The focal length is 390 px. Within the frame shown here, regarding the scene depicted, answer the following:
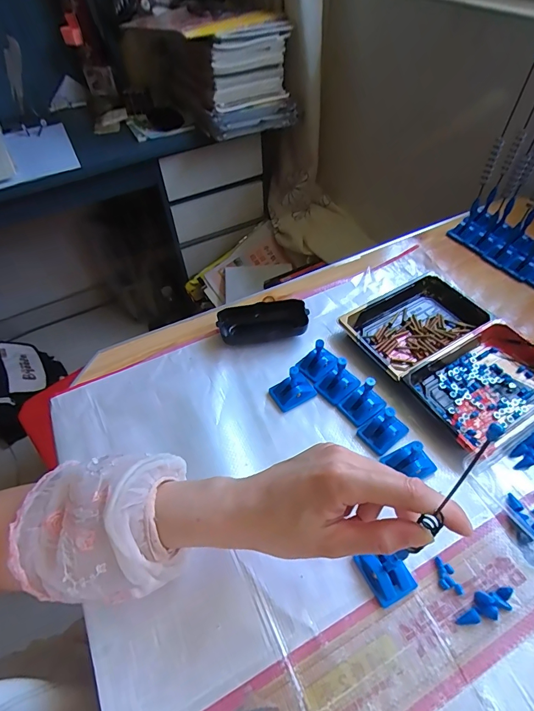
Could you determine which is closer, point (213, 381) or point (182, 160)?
point (213, 381)

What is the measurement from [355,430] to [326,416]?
0.03m

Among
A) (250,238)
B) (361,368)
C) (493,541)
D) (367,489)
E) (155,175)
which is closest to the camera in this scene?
(367,489)

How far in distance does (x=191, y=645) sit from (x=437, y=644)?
18.4cm

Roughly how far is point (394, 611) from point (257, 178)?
1156 millimetres

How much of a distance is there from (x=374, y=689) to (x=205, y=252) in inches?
48.10

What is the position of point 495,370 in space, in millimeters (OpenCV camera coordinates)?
(261, 17, 446)

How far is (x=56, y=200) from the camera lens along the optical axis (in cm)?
93.5

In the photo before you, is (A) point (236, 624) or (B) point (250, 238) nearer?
(A) point (236, 624)

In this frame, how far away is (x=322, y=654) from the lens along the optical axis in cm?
29.0

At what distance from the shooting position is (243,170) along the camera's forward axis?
113.5cm

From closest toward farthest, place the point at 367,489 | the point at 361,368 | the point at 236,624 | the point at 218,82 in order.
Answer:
the point at 367,489 < the point at 236,624 < the point at 361,368 < the point at 218,82

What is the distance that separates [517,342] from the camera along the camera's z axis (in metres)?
0.46

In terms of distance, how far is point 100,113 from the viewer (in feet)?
3.60

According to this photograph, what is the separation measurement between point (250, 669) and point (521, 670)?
195 mm

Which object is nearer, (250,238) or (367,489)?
(367,489)

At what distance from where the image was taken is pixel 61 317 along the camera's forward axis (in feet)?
5.40

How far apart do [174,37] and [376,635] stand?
1.13 metres

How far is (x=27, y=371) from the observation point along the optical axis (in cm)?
134.2

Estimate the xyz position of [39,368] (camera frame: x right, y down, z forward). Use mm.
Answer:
(-792, 45, 1356)

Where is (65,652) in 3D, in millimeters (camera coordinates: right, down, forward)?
(-241, 355, 465)

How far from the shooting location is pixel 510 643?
0.950 feet

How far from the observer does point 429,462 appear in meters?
0.38
